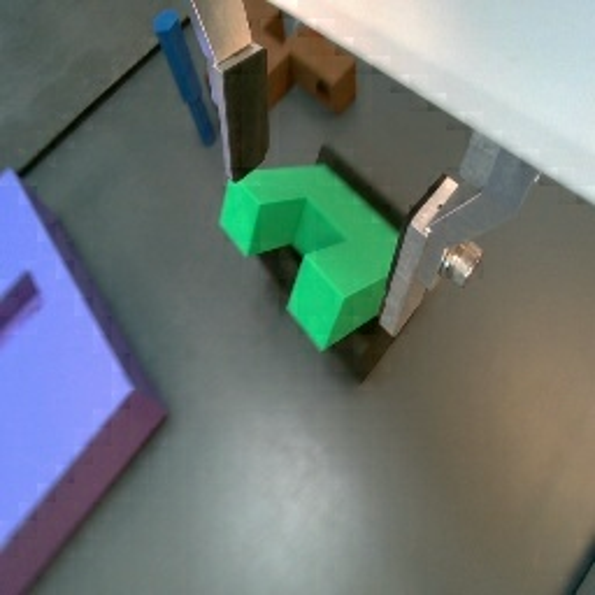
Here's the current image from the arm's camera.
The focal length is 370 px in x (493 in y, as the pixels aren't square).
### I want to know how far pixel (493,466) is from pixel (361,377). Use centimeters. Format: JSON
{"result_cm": 9.4}

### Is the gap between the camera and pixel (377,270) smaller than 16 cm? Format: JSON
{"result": false}

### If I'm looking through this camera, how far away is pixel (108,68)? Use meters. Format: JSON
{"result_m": 0.422}

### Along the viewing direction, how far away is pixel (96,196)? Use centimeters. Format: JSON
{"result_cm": 37.8}

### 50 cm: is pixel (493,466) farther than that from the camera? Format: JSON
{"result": false}

